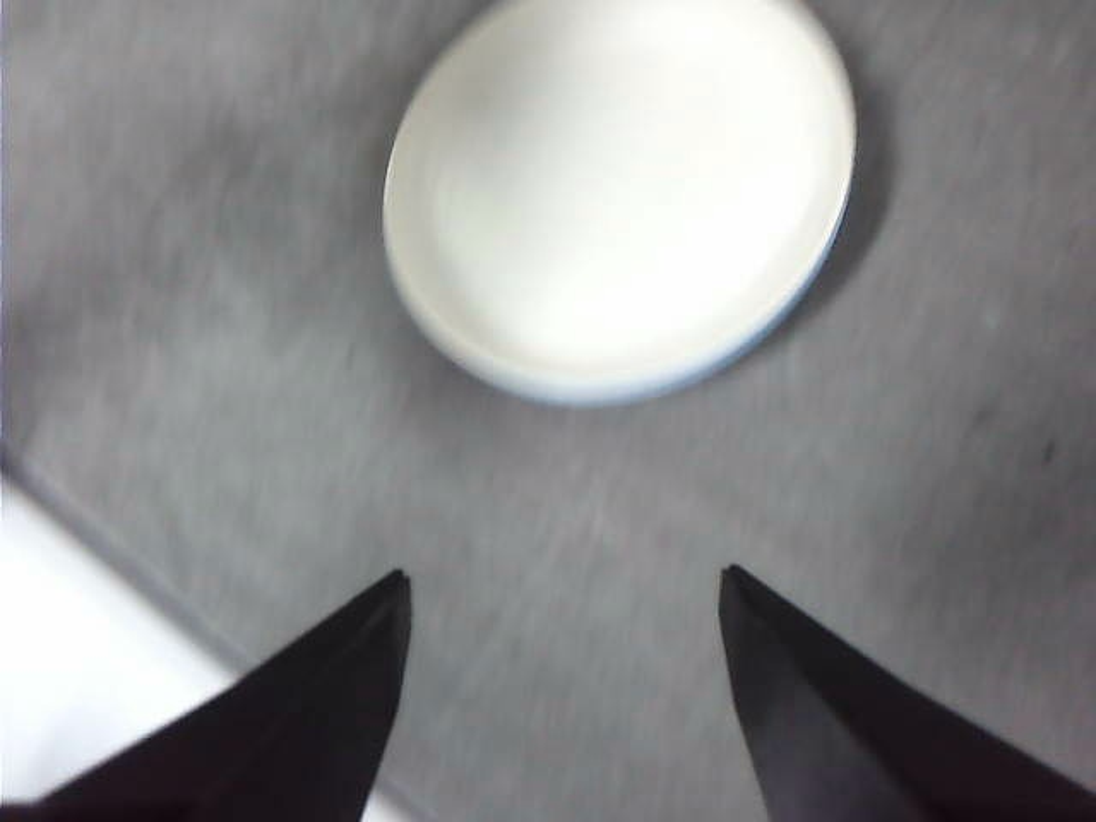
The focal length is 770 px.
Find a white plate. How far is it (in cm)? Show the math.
Position in the image: (619, 184)
Edges: (386, 201), (843, 201)
Apparent size = 843 - 386 = 457 px
Real size ≈ 19.9 cm
Distance from the camera = focal length · real size / apparent size = 770 · 19.9 / 457 = 33.5 cm
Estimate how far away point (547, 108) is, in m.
0.372
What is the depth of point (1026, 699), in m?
0.260
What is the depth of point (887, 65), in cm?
33.0
